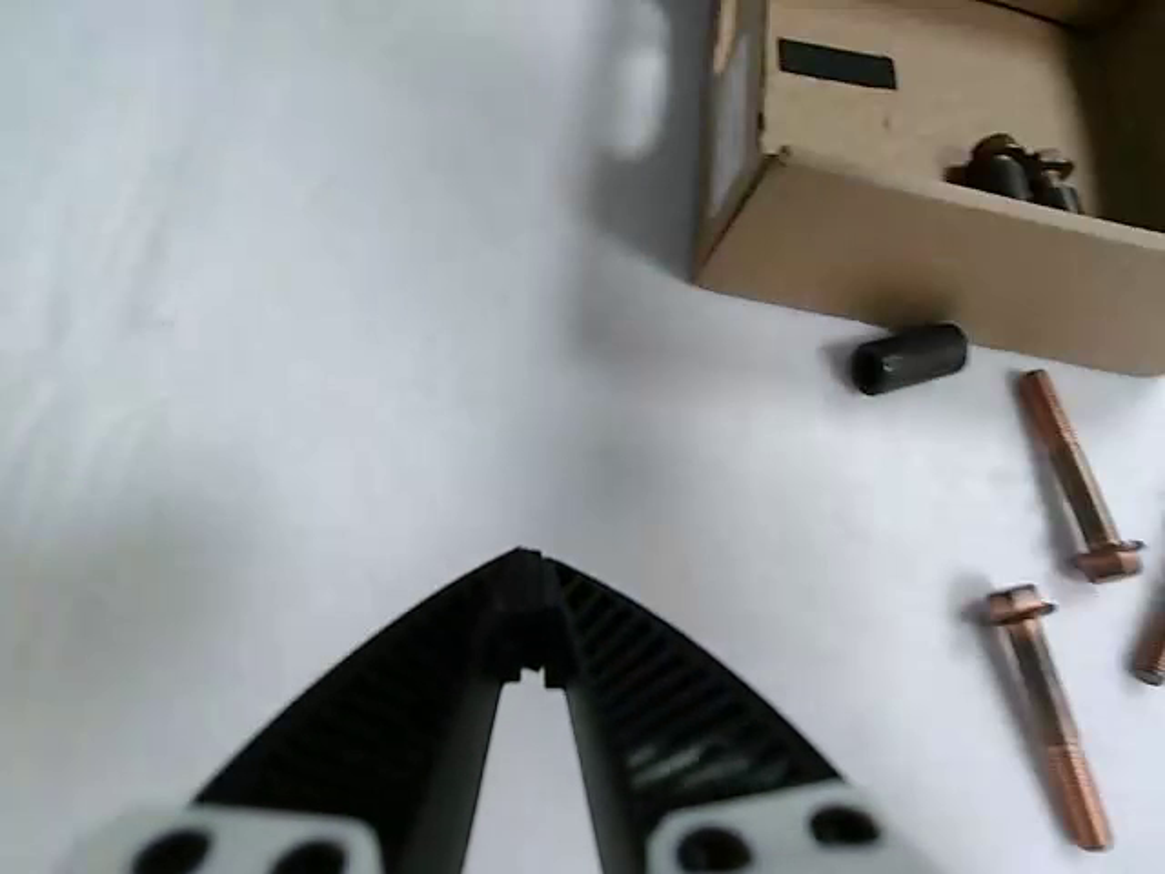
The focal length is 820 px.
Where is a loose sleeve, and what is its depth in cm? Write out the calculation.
Pixel: (911, 355)
Endpoints: (848, 373), (968, 340)
Apparent span = sqrt((968 - 848)^2 + (373 - 340)^2) = 124 px
True span ≈ 3.9 cm
Depth = focal length * true span / apparent span = 820 * 3.9 / 124 = 25.8 cm
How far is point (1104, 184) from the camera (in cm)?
31.6
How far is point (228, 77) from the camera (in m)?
0.262
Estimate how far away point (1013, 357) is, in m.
0.283
